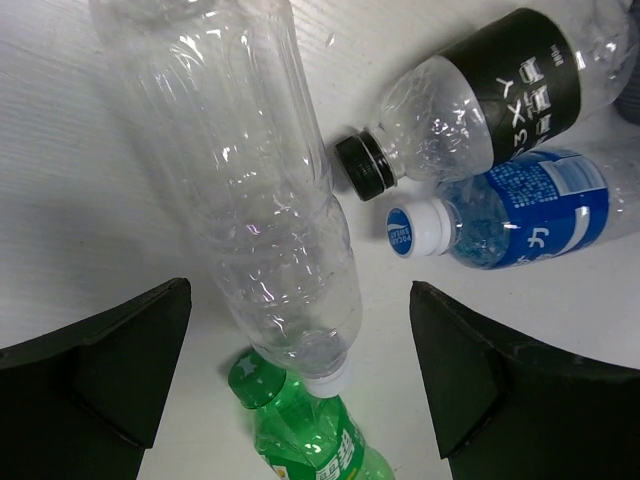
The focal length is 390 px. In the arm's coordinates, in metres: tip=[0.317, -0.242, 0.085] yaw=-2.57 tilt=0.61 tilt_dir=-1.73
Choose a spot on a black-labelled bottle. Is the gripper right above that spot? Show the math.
Black-labelled bottle: pixel (510, 87)
Spot straight below the gripper: (275, 258)
Offset right in the image: about 0.098 m
Offset up in the image: about 0.068 m
Image right, in the arm's axes = (cos(yaw), sin(yaw)) = (cos(-2.57), sin(-2.57)) = (-0.841, -0.541)
Image up, in the arm's axes = (-sin(yaw), cos(yaw)) = (0.541, -0.841)
Move = offset right * image right + offset up * image up = 0.098 * (-0.841, -0.541) + 0.068 * (0.541, -0.841) = (-0.046, -0.110) m
New position = tip + move = (0.317, -0.242) + (-0.046, -0.110) = (0.271, -0.352) m
Distance to move = sqrt((-0.046)^2 + (-0.110)^2) = 0.119 m
Lined up (within 0.02 m)? 0.119 >= 0.02, so no
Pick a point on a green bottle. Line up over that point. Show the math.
Green bottle: pixel (307, 439)
Spot straight below the gripper: (275, 258)
Offset right in the image: about 0.014 m
Offset up in the image: about -0.126 m
Image right, in the arm's axes = (cos(yaw), sin(yaw)) = (cos(-2.57), sin(-2.57)) = (-0.841, -0.541)
Image up, in the arm's axes = (-sin(yaw), cos(yaw)) = (0.541, -0.841)
Move = offset right * image right + offset up * image up = 0.014 * (-0.841, -0.541) + (-0.126) * (0.541, -0.841) = (-0.080, 0.098) m
New position = tip + move = (0.317, -0.242) + (-0.080, 0.098) = (0.237, -0.144) m
Distance to move = sqrt((-0.080)^2 + 0.098^2) = 0.127 m
Lined up to begin with (within 0.02 m)? 0.127 >= 0.02, so no
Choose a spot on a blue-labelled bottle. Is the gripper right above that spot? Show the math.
Blue-labelled bottle: pixel (550, 204)
Spot straight below the gripper: (275, 258)
Offset right in the image: about 0.138 m
Offset up in the image: about 0.011 m
Image right, in the arm's axes = (cos(yaw), sin(yaw)) = (cos(-2.57), sin(-2.57)) = (-0.841, -0.541)
Image up, in the arm's axes = (-sin(yaw), cos(yaw)) = (0.541, -0.841)
Move = offset right * image right + offset up * image up = 0.138 * (-0.841, -0.541) + 0.011 * (0.541, -0.841) = (-0.110, -0.084) m
New position = tip + move = (0.317, -0.242) + (-0.110, -0.084) = (0.207, -0.326) m
Distance to move = sqrt((-0.110)^2 + (-0.084)^2) = 0.138 m
Lined up (within 0.02 m)? 0.138 >= 0.02, so no
